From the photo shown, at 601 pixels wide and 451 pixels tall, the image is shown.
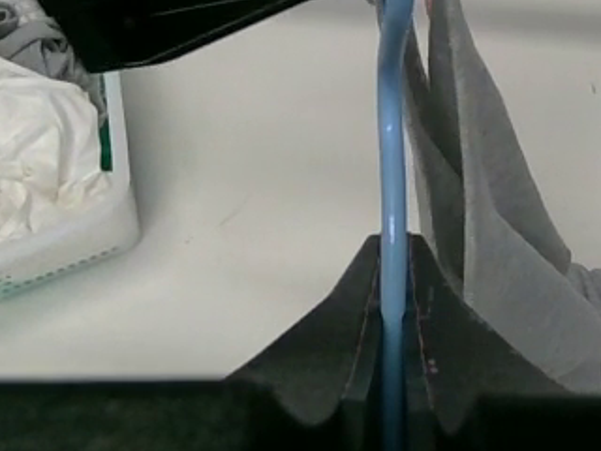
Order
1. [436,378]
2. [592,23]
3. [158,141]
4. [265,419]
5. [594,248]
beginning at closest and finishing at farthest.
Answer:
[265,419], [436,378], [594,248], [592,23], [158,141]

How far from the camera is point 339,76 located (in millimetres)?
750

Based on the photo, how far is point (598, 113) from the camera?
636 mm

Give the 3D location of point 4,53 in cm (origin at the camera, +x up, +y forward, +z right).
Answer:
(15.9, 70.0, -27.0)

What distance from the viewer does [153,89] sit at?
2.686 ft

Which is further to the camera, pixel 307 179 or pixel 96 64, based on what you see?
pixel 307 179

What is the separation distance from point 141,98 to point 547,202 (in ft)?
1.481

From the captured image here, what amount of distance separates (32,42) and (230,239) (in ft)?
0.878

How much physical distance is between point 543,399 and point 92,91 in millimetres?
735

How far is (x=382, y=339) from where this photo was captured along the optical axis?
0.304 ft

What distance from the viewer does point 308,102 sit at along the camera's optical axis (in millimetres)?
744

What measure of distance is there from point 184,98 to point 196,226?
167 millimetres

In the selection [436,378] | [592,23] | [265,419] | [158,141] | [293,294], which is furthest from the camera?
[158,141]

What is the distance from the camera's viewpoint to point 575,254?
576 mm

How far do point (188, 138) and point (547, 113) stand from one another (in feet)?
1.180

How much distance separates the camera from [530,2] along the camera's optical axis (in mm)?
727

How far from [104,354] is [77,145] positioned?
0.183 metres

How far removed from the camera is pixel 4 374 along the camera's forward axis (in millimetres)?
683

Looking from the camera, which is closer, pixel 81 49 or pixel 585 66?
pixel 81 49

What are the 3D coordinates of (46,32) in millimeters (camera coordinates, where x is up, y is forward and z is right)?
(186, 726, -243)

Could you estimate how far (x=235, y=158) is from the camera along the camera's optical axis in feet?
2.404

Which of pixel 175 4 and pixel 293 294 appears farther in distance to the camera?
pixel 293 294

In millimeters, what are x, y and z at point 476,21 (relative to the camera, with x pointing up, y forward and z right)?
(212, 735, 182)
